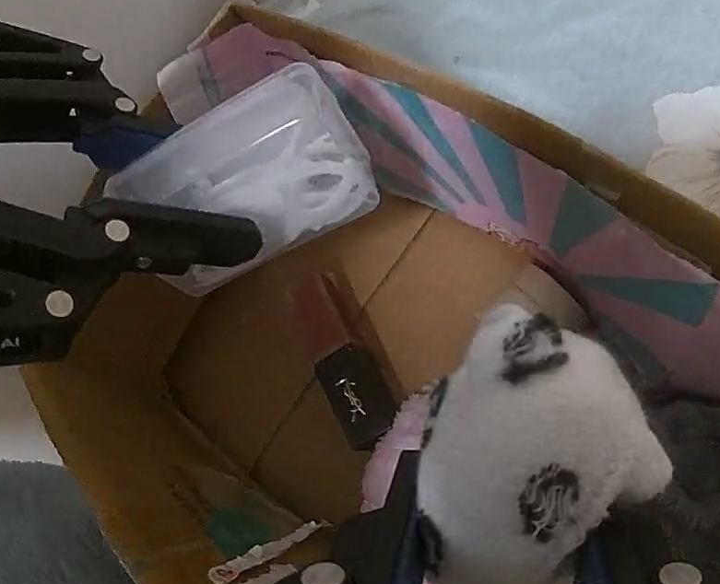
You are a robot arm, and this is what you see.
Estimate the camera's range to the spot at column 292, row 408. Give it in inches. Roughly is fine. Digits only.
10

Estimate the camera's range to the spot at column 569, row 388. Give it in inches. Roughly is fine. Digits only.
3

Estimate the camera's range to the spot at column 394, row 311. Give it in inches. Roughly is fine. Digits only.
10

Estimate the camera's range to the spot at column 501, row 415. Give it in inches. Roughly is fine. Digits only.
3

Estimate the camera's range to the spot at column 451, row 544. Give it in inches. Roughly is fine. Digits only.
3

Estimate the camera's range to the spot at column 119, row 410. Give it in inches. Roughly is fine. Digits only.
10

